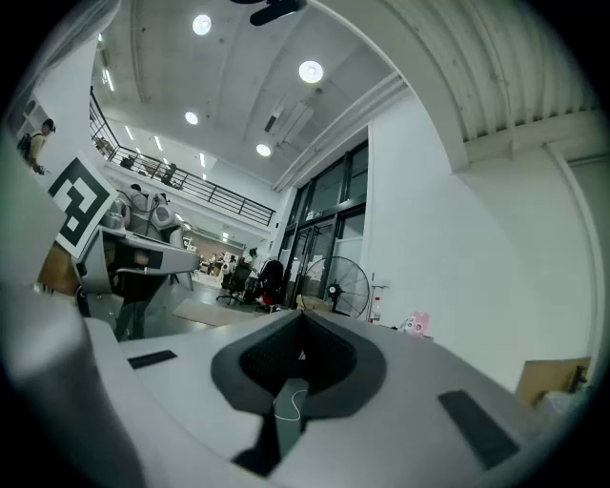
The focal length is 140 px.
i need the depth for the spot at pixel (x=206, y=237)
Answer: It's roughly 638.5 centimeters from the lens.
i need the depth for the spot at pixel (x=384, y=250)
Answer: It's roughly 148.3 centimeters from the lens.
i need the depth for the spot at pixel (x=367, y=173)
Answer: It's roughly 267.9 centimeters from the lens.
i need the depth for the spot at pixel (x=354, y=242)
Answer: It's roughly 234.3 centimeters from the lens.
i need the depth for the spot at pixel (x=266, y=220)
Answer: It's roughly 584.3 centimeters from the lens.
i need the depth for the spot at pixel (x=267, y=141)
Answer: It's roughly 447.2 centimeters from the lens.
